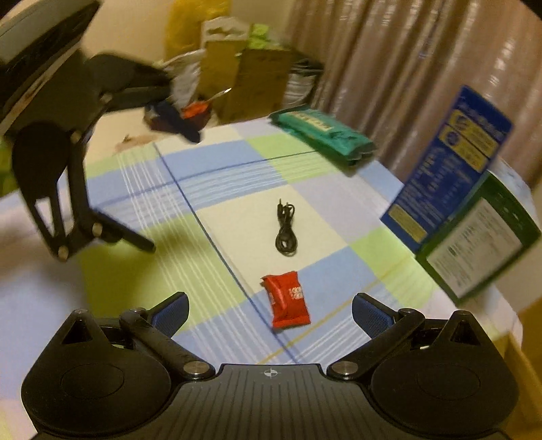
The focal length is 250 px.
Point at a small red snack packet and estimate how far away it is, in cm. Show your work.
Pixel: (286, 303)
Opposite edges: (279, 274), (292, 327)
Size in the image = sqrt((292 - 279)**2 + (327 - 274)**2) = 55 px
True size ~ 6.0 cm
Distance from the camera = focal length * true size / size in the image = 250 * 6.0 / 55 = 27.3 cm
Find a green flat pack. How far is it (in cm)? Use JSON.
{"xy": [322, 134], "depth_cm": 48.6}
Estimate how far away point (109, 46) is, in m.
0.930
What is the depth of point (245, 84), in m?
1.024
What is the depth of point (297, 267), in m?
0.313
